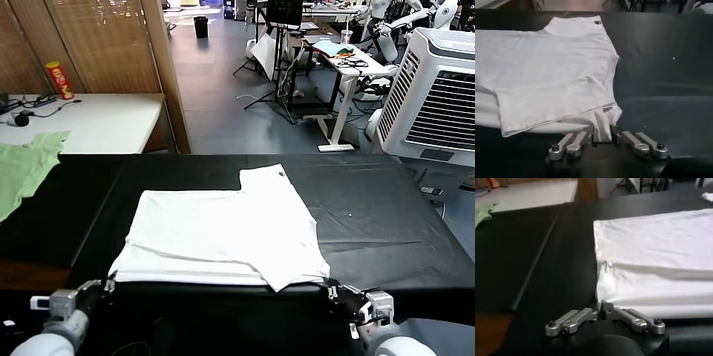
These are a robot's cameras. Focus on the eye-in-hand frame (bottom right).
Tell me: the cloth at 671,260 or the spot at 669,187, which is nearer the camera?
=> the cloth at 671,260
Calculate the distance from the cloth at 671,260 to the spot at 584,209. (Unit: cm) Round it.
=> 39 cm
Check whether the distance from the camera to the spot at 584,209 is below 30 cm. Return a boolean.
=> false
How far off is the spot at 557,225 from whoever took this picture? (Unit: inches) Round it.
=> 20 in
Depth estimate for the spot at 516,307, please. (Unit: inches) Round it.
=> 11 in
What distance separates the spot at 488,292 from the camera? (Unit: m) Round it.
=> 0.32 m
